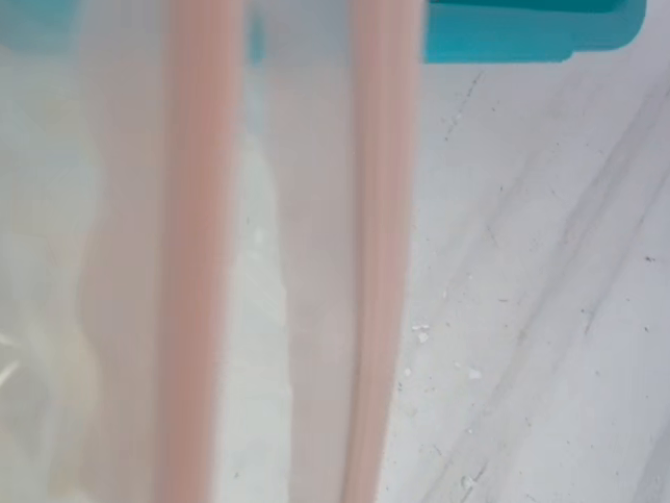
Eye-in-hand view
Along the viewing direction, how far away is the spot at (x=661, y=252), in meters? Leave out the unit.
0.483
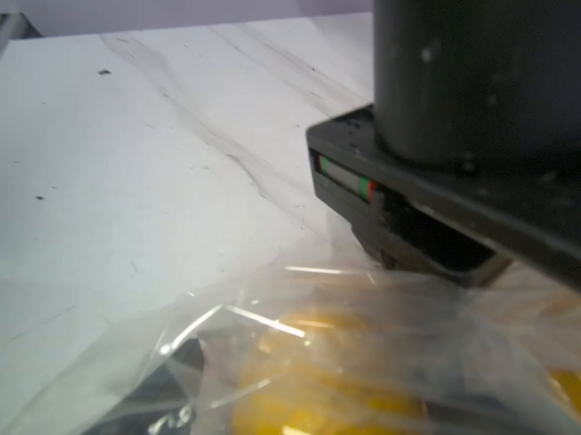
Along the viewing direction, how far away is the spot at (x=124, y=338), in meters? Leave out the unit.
0.131
